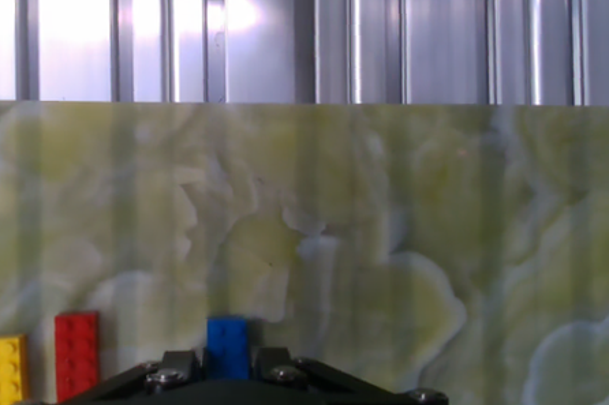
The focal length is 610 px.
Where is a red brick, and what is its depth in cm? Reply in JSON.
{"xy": [77, 355], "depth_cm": 25.3}
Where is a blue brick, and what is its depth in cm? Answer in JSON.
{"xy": [227, 344], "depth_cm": 23.6}
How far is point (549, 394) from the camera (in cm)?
27.0
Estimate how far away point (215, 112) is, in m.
0.266
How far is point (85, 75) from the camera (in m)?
0.266
